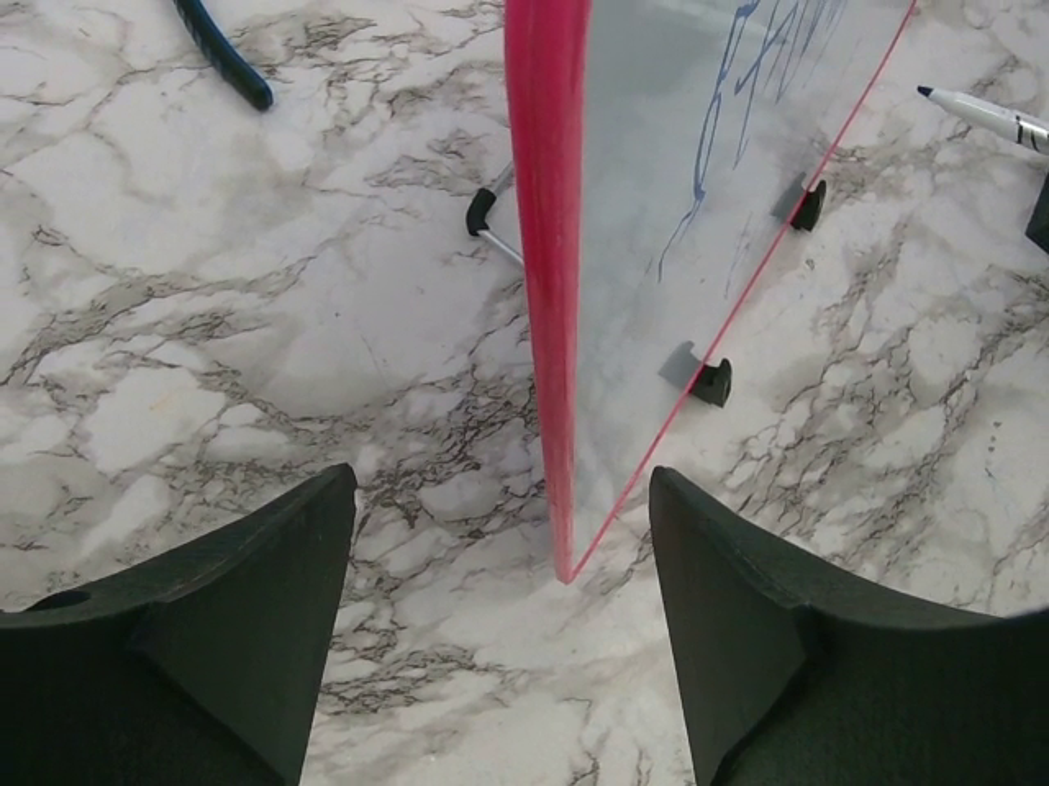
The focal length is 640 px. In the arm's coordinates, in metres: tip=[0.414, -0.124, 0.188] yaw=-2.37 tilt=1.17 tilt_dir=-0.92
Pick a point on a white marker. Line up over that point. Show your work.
White marker: pixel (1013, 126)
Spot straight below the gripper: (423, 535)
Error right in the image: about 0.202 m
Error up in the image: about 0.146 m
Image right, in the arm's axes = (cos(yaw), sin(yaw)) = (cos(-2.37), sin(-2.37)) = (-0.717, -0.697)
Image up, in the arm's axes = (-sin(yaw), cos(yaw)) = (0.697, -0.717)
Move = error right * image right + error up * image up = 0.202 * (-0.717, -0.697) + 0.146 * (0.697, -0.717) = (-0.043, -0.245) m
Target = tip + move = (0.414, -0.124) + (-0.043, -0.245) = (0.371, -0.369) m
Length of the move = sqrt((-0.043)^2 + (-0.245)^2) = 0.249 m
Lined up already (within 0.02 m)? 0.249 >= 0.02, so no
